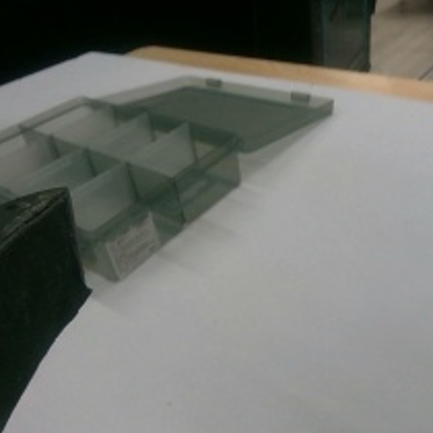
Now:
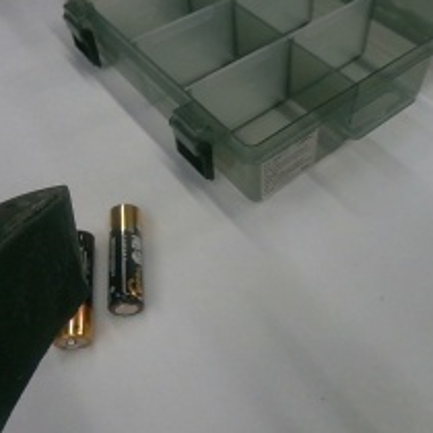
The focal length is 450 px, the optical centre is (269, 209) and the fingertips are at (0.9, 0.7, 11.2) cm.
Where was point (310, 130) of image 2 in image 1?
[143, 217]
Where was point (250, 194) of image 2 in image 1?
[109, 277]
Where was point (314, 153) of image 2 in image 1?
[156, 236]
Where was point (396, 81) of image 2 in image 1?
[209, 173]
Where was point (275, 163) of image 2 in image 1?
[120, 245]
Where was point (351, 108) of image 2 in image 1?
[175, 197]
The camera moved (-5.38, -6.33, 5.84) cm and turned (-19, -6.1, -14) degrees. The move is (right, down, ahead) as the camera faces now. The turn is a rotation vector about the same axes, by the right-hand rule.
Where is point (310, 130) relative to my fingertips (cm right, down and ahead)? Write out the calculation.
Same point in image 1: (143, 217)
Lens distortion: small
Without the rotation = (143, 217) rotated by (19, 6.1, 14) degrees = (208, 39)
Disparity in x = 208 - 310 = -102 px
Pixels from centre = 208 - 269 = -61 px
Depth = (focal length * move right - pixels from centre * move ahead) / disparity = (450 * (-5.38) - (-61) * 5.84) / (-102) = (-2421 - (-356.24)) / (-102) = -2064.76 / (-102) = 20.2 cm
Right of the camera = (x - centre x) * depth / focal length = (310 - 269) * 20.2 / 450 = 1.8 cm
Down from the camera = (y - centre y) * depth / focal length = (130 - 209) * 20.2 / 450 = -3.5 cm
Offset = (right, down, depth) - fingertips = (1.8, -3.5, 20.2) - (0.9, 0.7, 11.2) = (0.9, -4.2, 9.0) cm
Is that point where the fingertips would close? no
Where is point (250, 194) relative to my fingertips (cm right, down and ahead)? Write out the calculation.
Same point in image 1: (109, 277)
Lens distortion: small
Without the rotation = (109, 277) rotated by (19, 6.1, 14) degrees = (165, 93)
Disparity in y = 93 - 194 = -101 px
Pixels from centre = 93 - 209 = -116 px
Depth = (focal length * move down - pixels from centre * move ahead) / disparity = (450 * (-6.33) - (-116) * 5.84) / (-101) = (-2848.5 - (-677.44)) / (-101) = -2171.06 / (-101) = 21.5 cm
Right of the camera = (x - centre x) * depth / focal length = (250 - 269) * 21.5 / 450 = -0.9 cm
Down from the camera = (y - centre y) * depth / focal length = (194 - 209) * 21.5 / 450 = -0.7 cm
Offset = (right, down, depth) - fingertips = (-0.9, -0.7, 21.5) - (0.9, 0.7, 11.2) = (-1.8, -1.4, 10.3) cm
Is that point where the fingertips would close? no
